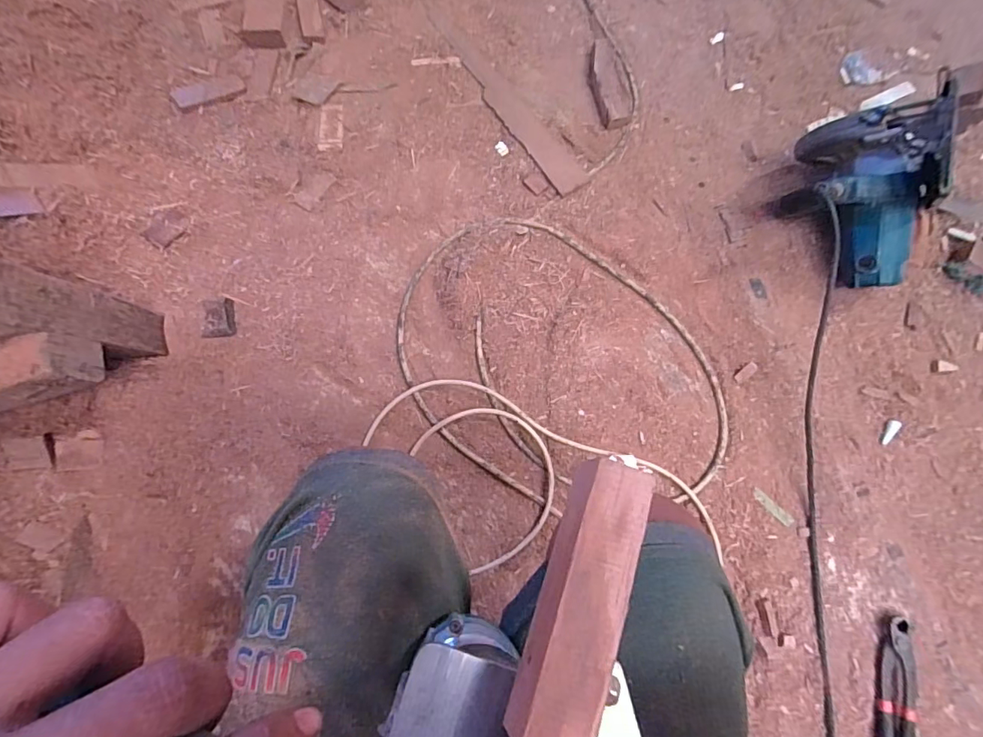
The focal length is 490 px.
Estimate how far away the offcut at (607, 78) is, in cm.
81.3
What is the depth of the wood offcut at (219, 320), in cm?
68.4
